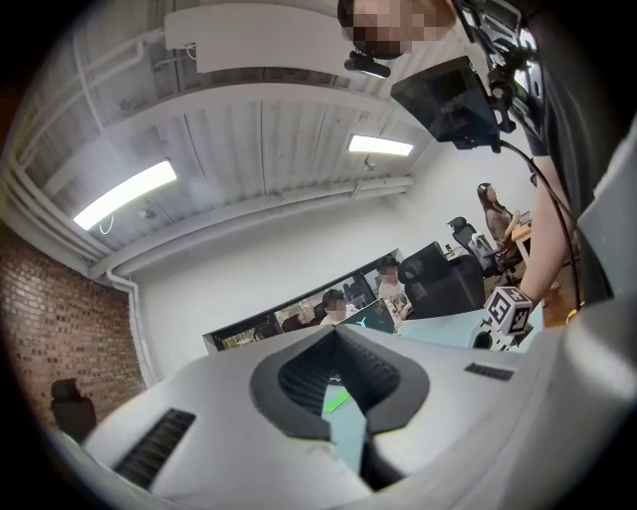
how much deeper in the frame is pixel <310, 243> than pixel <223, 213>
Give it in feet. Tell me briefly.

by 2.6 feet

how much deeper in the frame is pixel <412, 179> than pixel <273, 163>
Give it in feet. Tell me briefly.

by 2.8 feet

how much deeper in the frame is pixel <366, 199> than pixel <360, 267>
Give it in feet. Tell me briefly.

by 1.9 feet

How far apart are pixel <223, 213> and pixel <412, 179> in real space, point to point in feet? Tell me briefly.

roughly 10.3 feet

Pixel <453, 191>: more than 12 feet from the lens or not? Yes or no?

No.

